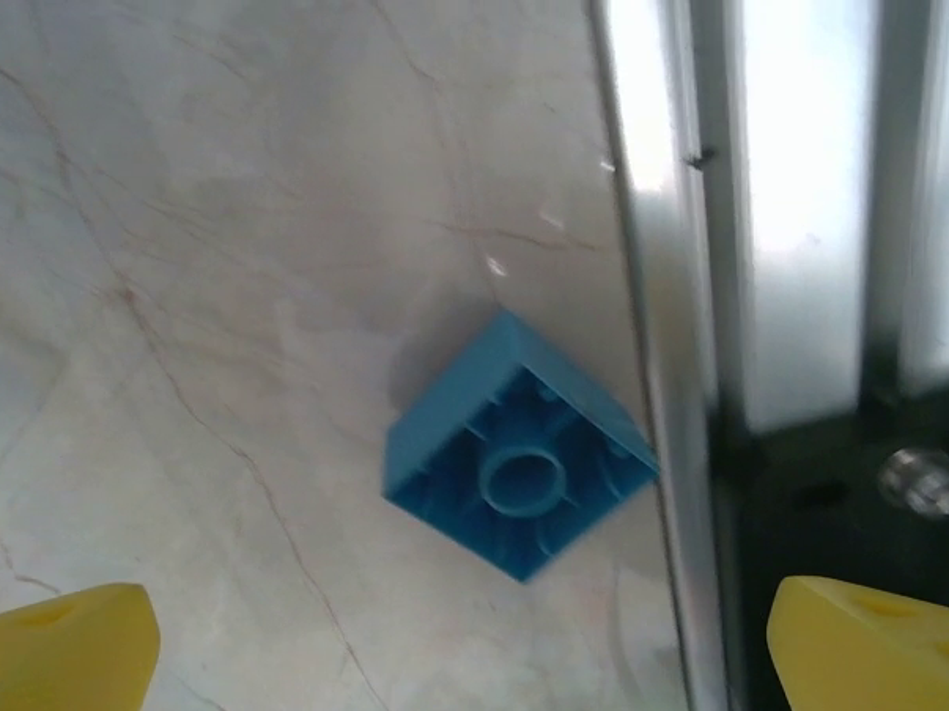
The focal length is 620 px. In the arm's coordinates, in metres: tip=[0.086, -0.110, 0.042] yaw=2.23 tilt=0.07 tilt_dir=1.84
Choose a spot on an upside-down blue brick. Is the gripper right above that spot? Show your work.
Upside-down blue brick: at (521, 464)
Where the gripper would land: (454, 551)
Offset right in the image ~ 0.011 m
Offset up in the image ~ 0.014 m
Image right, in the arm's axes = (cos(yaw), sin(yaw)) = (cos(2.23), sin(2.23)) = (-0.612, 0.790)
Image up, in the arm's axes = (-sin(yaw), cos(yaw)) = (-0.790, -0.612)
Move = offset right * image right + offset up * image up = 0.011 * (-0.612, 0.790) + 0.014 * (-0.790, -0.612) = (-0.018, 0.000) m
New position = tip + move = (0.086, -0.110) + (-0.018, 0.000) = (0.068, -0.110) m
Distance to move = sqrt((-0.018)**2 + 0.000**2) = 0.018 m
Lined up (within 0.02 m)? 0.018 < 0.02, so yes
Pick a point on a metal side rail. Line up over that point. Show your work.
Metal side rail: at (663, 315)
Where the gripper would land: (454, 551)
Offset right in the image ~ 0.039 m
Offset up in the image ~ 0.032 m
Image right, in the arm's axes = (cos(yaw), sin(yaw)) = (cos(2.23), sin(2.23)) = (-0.612, 0.790)
Image up, in the arm's axes = (-sin(yaw), cos(yaw)) = (-0.790, -0.612)
Move = offset right * image right + offset up * image up = 0.039 * (-0.612, 0.790) + 0.032 * (-0.790, -0.612) = (-0.049, 0.011) m
New position = tip + move = (0.086, -0.110) + (-0.049, 0.011) = (0.037, -0.099) m
Distance to move = sqrt((-0.049)**2 + 0.011**2) = 0.050 m
Lined up to begin with (within 0.02 m)? 0.050 >= 0.02, so no
